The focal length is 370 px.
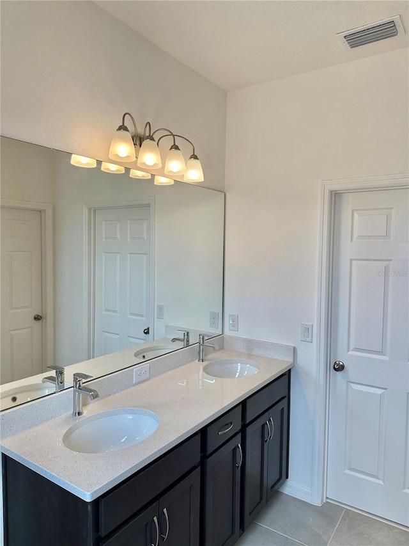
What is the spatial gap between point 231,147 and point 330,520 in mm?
2556

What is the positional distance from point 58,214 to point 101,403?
2.98 feet

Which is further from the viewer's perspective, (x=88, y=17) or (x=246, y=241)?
(x=246, y=241)

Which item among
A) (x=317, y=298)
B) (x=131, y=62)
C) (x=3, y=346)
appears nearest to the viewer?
(x=3, y=346)

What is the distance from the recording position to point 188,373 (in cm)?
228

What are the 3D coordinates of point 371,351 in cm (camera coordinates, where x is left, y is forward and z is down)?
(-105, 235, 50)

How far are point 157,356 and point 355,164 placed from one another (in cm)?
168

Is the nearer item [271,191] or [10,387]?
[10,387]

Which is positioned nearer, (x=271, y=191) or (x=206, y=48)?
(x=206, y=48)

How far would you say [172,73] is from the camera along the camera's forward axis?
2252 mm

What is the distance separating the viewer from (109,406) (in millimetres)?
1749

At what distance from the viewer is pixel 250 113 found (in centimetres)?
265

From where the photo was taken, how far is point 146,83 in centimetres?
207

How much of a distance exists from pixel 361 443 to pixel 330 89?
2.25 metres

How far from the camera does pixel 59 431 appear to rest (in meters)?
1.52

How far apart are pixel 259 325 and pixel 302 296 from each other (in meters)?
0.39

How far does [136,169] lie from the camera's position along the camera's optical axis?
205 cm

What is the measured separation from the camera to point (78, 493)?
1167 mm

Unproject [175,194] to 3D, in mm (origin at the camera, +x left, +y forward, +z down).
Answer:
(186, 2389, -500)

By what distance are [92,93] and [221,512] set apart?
212 cm

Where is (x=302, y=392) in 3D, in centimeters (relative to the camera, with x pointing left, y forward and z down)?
(-66, 250, 80)

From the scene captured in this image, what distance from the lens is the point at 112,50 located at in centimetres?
185

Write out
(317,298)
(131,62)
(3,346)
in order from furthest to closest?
(317,298) → (131,62) → (3,346)
